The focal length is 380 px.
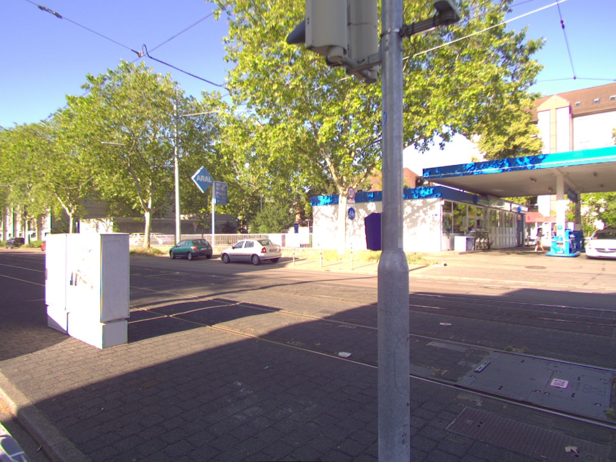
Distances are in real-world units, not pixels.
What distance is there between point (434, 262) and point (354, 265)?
12.3 feet

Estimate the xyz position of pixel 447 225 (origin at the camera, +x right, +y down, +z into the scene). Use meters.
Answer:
(8.62, -0.33, 24.14)

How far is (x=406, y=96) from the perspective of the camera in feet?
6.33

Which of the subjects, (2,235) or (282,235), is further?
(2,235)

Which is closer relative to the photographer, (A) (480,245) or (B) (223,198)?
(A) (480,245)

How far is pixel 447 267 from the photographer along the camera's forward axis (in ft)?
56.6

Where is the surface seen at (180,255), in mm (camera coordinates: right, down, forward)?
(-8699, 1592, 25883)

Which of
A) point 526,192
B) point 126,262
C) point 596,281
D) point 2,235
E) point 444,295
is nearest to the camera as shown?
point 126,262

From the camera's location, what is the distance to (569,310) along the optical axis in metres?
7.05

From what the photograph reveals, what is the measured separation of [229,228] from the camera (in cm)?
5427

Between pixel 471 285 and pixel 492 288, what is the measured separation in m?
1.22

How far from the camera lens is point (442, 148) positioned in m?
20.8

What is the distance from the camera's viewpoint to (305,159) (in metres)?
23.6

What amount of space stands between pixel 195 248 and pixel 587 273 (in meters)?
20.7

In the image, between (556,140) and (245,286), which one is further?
(556,140)

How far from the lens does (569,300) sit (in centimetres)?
830

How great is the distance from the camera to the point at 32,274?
1450cm

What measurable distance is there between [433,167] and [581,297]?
49.1 ft

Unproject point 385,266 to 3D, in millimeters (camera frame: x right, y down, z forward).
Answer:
(3607, 1634, 18075)

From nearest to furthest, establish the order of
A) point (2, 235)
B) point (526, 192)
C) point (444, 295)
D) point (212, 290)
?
point (444, 295) → point (212, 290) → point (526, 192) → point (2, 235)

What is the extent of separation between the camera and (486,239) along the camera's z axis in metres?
27.1

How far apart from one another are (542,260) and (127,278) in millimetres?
19959

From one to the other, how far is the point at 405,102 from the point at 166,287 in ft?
31.6
